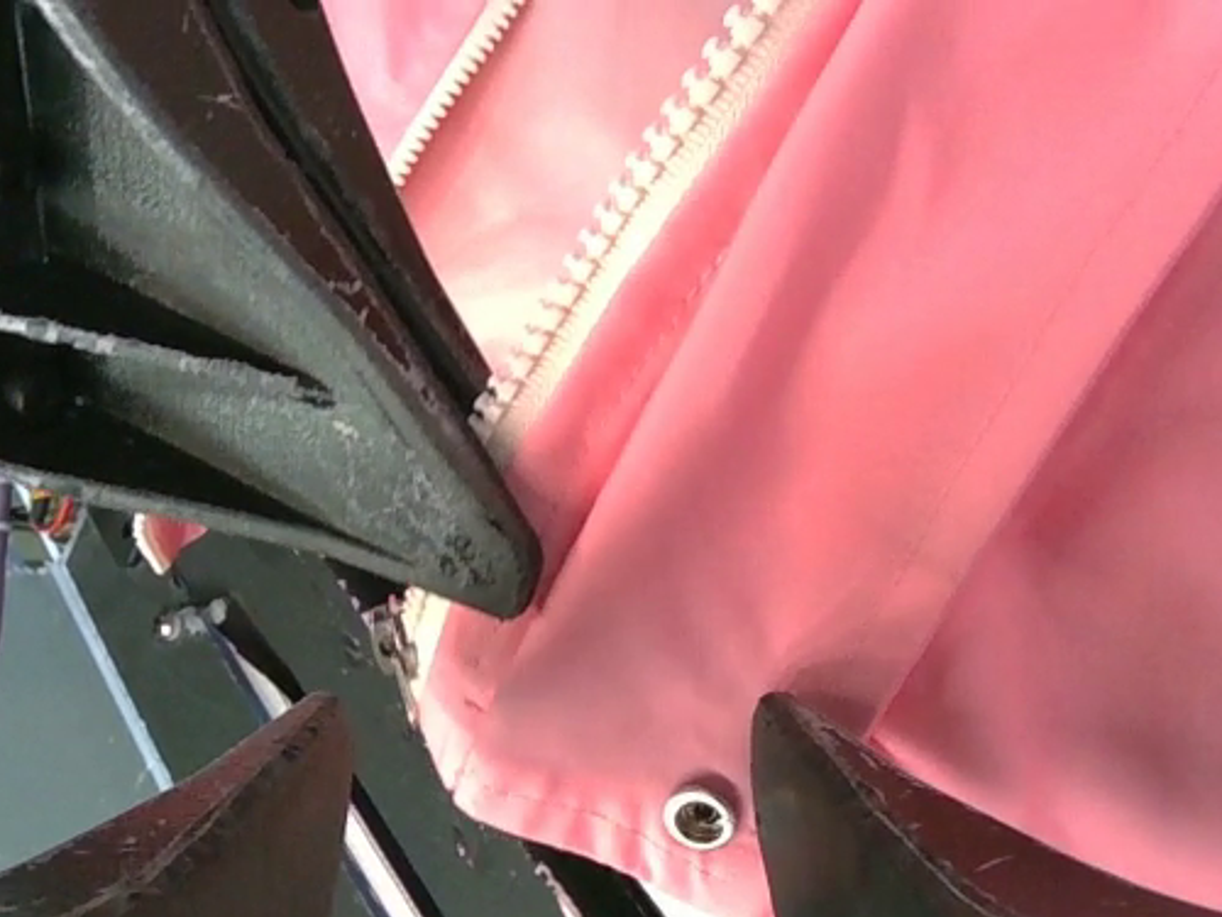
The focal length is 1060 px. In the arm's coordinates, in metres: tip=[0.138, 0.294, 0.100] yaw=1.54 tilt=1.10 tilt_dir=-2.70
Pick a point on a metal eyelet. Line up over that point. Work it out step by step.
Metal eyelet: at (697, 808)
Where the gripper would land: (546, 714)
Error right in the image ≈ 0.015 m
Error up in the image ≈ -0.014 m
Image right, in the arm's axes = (cos(yaw), sin(yaw)) = (cos(1.54), sin(1.54)) = (0.031, 1.000)
Image up, in the arm's axes = (-sin(yaw), cos(yaw)) = (-1.000, 0.031)
Move = error right × image right + error up × image up = 0.015 × (0.031, 1.000) + (-0.014) × (-1.000, 0.031) = (0.014, 0.015) m
Target = tip + move = (0.138, 0.294) + (0.014, 0.015) = (0.152, 0.309) m
Distance to move = √(0.014² + 0.015²) = 0.021 m
Lined up before the move (within 0.02 m)? 0.021 ≥ 0.02, so no
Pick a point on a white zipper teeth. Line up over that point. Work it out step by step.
White zipper teeth: at (739, 55)
Where the gripper would land: (546, 714)
Error right in the image ≈ 0.033 m
Error up in the image ≈ 0.083 m
Image right, in the arm's axes = (cos(yaw), sin(yaw)) = (cos(1.54), sin(1.54)) = (0.031, 1.000)
Image up, in the arm's axes = (-sin(yaw), cos(yaw)) = (-1.000, 0.031)
Move = error right × image right + error up × image up = 0.033 × (0.031, 1.000) + 0.083 × (-1.000, 0.031) = (-0.082, 0.036) m
Target = tip + move = (0.138, 0.294) + (-0.082, 0.036) = (0.056, 0.330) m
Distance to move = √((-0.082)² + 0.036²) = 0.090 m
Lined up before the move (within 0.02 m)? 0.090 ≥ 0.02, so no
